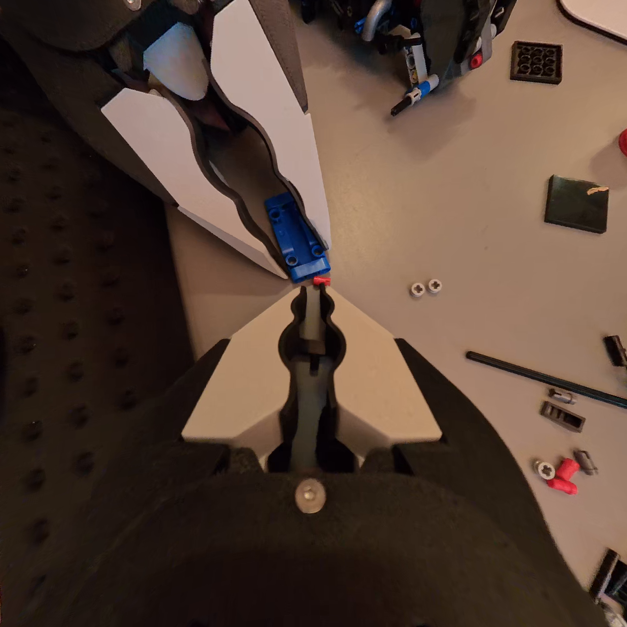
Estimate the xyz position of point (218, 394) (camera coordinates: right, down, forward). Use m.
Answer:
(-0.027, 0.023, 0.073)

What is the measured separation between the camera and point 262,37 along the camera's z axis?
0.324ft

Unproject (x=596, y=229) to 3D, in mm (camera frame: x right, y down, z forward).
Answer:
(163, -49, 152)

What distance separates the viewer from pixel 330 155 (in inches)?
6.92

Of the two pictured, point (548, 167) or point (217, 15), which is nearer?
point (217, 15)

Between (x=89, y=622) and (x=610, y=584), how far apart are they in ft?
0.640

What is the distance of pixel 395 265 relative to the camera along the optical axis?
15.6 cm

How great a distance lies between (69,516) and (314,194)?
0.183 meters

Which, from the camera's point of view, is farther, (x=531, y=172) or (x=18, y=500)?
(x=531, y=172)

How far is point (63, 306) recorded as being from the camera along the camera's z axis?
13.8cm

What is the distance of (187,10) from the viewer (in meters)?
0.092

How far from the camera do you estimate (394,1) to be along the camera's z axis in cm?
16.2

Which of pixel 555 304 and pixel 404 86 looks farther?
pixel 404 86

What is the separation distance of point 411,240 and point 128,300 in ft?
0.533

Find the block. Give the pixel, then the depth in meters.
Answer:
(297, 237), 0.160 meters

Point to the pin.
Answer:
[321,280]

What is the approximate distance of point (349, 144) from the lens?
177mm

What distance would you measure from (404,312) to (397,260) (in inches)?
1.26

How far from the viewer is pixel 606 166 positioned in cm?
16.4
